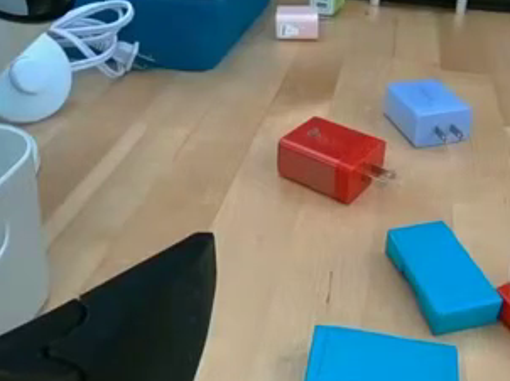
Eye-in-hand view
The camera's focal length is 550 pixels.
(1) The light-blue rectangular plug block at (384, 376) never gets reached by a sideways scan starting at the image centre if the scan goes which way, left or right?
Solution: Left.
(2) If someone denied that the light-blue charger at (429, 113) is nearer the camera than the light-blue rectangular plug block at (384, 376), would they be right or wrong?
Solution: Right.
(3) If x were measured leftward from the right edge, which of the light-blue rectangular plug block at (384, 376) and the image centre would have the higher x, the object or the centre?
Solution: The centre.
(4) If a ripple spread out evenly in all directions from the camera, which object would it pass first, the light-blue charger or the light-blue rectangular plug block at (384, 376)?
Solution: The light-blue rectangular plug block.
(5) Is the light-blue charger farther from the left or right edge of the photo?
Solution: Left.
